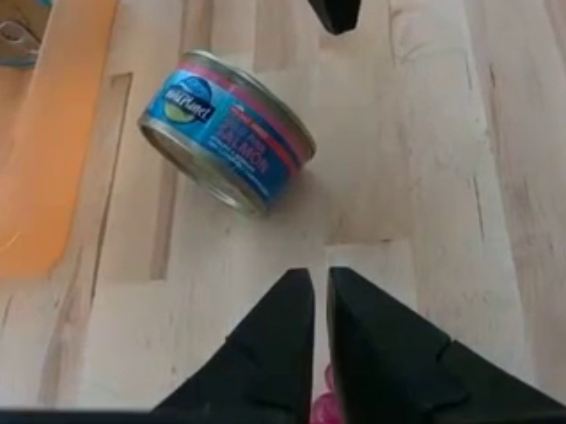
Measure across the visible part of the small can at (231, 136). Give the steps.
True span ≈ 7.5 cm
Opposite edges: (166, 82), (288, 182)
Span in pixels = √((288 − 166)² + (182 − 82)²) = 158 px
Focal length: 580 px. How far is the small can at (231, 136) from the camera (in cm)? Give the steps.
Distance = focal length × true span / span in pixels = 580 × 7.5 / 158 = 27.5 cm
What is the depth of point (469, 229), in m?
0.282
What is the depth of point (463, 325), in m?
0.261
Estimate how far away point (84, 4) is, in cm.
38.4
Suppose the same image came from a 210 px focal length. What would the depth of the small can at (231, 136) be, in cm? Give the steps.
Distance = focal length × true span / span in pixels = 210 × 7.5 / 158 = 10.0 cm
